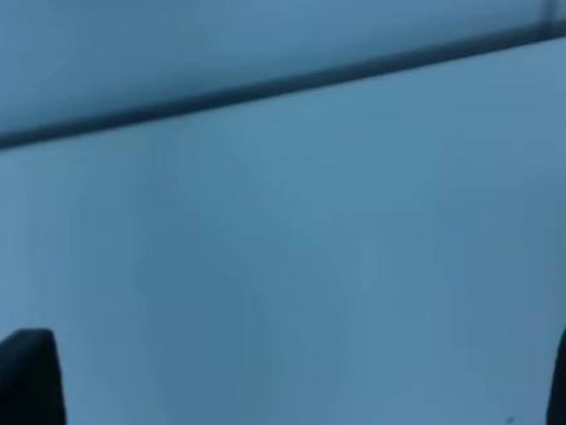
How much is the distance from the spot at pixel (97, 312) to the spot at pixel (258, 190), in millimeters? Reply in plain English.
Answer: Around 128mm.
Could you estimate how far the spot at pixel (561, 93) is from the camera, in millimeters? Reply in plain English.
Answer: Close to 445mm.
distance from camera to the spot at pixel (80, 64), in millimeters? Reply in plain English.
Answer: Approximately 477mm.
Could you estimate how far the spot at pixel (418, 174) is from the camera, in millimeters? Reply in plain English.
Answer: Somewhere near 456mm.
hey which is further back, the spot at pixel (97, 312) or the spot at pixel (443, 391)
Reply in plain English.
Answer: The spot at pixel (97, 312) is further.
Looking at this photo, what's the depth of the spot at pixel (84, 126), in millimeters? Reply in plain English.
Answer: I'd say 549mm.
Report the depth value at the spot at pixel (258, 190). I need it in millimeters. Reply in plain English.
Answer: Maybe 480mm.
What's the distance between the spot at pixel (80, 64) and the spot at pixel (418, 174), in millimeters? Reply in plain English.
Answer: Approximately 218mm.
